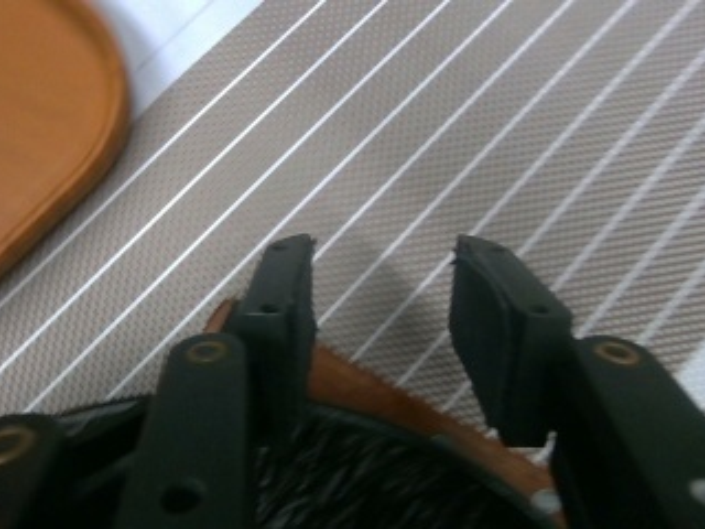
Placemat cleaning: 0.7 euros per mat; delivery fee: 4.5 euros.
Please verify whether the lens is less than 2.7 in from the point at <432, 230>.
no
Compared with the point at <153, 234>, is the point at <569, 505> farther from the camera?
no
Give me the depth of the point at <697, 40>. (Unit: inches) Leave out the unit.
5.4
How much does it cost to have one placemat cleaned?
Cleaning one placemat costs 0.7 euros.
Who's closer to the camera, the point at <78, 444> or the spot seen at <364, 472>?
point at <78, 444>
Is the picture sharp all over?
No, the picture is rather soft, and the dark area at the bottom looks blurred.
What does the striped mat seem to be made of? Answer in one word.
Fabric
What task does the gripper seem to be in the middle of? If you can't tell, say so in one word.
Unclear
